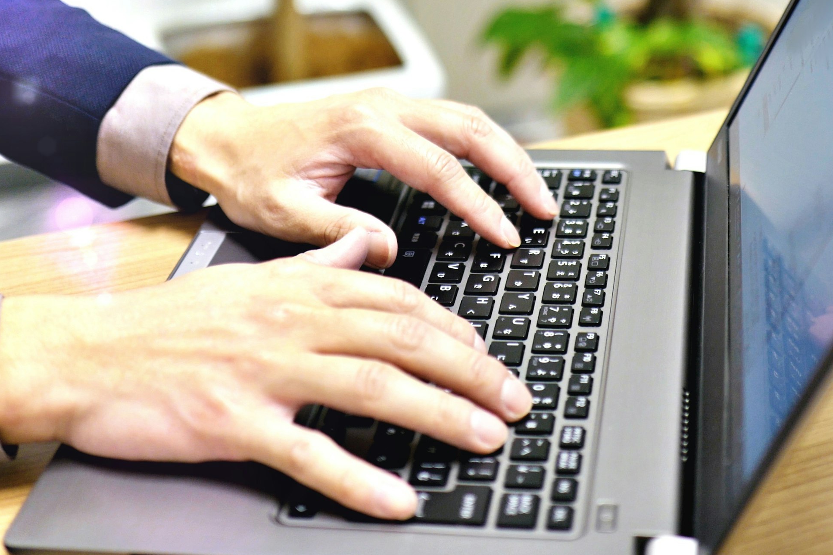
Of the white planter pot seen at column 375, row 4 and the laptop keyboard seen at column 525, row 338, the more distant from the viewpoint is the white planter pot.
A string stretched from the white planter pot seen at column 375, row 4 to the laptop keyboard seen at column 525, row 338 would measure 75 cm.
